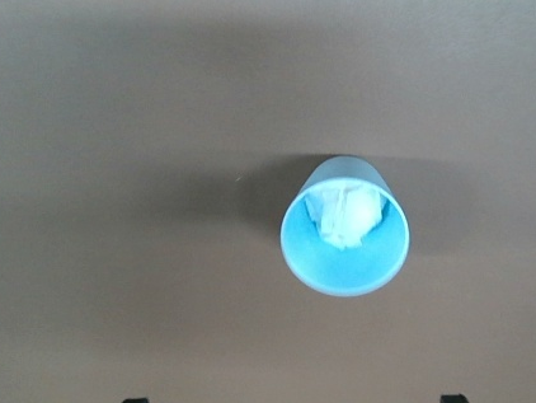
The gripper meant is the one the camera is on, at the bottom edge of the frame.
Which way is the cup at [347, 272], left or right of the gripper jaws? Right for the cup at [347, 272].
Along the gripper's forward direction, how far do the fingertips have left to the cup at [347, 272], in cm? The cup at [347, 272] is 17.2 cm ahead.
